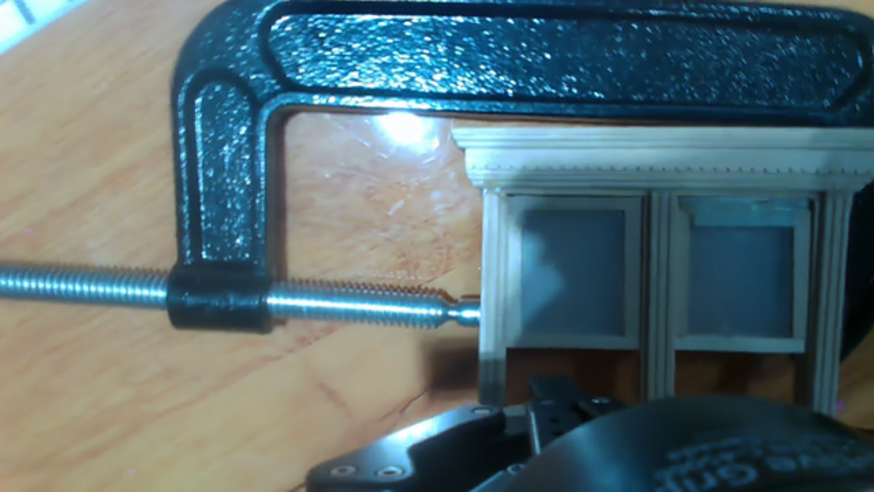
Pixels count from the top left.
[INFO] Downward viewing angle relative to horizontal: 81°
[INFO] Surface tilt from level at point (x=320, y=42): 2°
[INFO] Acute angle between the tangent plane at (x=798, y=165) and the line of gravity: 74°
